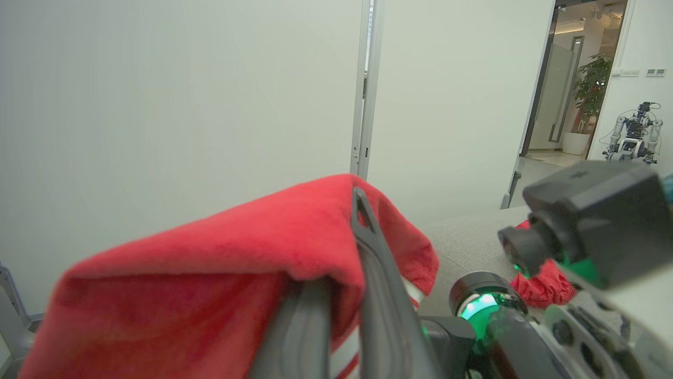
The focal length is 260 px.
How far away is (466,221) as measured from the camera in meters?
0.714

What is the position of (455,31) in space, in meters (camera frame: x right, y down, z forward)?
(0.450, -0.572, 0.971)

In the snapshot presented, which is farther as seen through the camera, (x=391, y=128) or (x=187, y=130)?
(x=391, y=128)

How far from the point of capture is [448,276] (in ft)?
1.842

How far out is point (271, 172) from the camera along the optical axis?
0.811m

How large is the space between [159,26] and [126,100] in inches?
7.50

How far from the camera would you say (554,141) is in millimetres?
4104

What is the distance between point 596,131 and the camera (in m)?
3.260

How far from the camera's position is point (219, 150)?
2.373 feet

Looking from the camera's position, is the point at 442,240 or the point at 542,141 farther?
the point at 542,141

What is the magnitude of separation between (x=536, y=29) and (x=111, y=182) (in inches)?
69.01

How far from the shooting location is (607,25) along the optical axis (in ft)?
11.301

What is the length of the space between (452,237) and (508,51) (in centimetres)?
99.2

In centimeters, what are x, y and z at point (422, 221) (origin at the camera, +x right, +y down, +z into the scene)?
(39.5, 19.0, 119.3)

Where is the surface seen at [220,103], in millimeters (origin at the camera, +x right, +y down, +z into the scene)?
(-319, -209, 689)

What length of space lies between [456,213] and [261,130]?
102.1 centimetres

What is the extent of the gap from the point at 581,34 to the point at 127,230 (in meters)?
5.617

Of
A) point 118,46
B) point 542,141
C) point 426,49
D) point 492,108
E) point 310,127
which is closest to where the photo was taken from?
point 118,46

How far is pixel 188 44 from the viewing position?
2.025 ft

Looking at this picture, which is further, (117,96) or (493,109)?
(493,109)

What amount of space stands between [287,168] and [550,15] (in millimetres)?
1394

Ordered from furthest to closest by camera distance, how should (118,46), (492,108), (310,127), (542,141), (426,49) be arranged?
(542,141) → (492,108) → (426,49) → (310,127) → (118,46)

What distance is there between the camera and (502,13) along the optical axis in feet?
3.447
